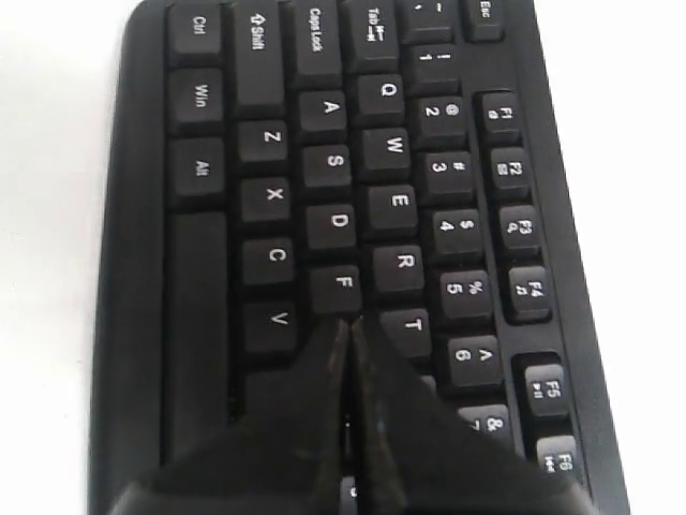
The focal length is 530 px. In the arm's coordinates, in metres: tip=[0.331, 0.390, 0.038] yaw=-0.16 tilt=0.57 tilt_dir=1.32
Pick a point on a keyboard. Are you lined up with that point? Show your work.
Keyboard: at (331, 161)
Going straight down, the gripper lands at: (339, 376)
Error right in the picture ≈ -0.003 m
Error up in the picture ≈ 0.064 m
Picture right, in the arm's axes = (cos(yaw), sin(yaw)) = (cos(-0.16), sin(-0.16)) = (0.987, -0.159)
Picture up, in the arm's axes = (-sin(yaw), cos(yaw)) = (0.159, 0.987)
Move = error right · picture right + error up · picture up = -0.003 · (0.987, -0.159) + 0.064 · (0.159, 0.987) = (0.007, 0.064) m
Target = tip + move = (0.331, 0.390) + (0.007, 0.064) = (0.338, 0.454) m
Length of the move = √(0.007² + 0.064²) = 0.064 m
Lined up (within 0.02 m)? 0.064 ≥ 0.02, so no
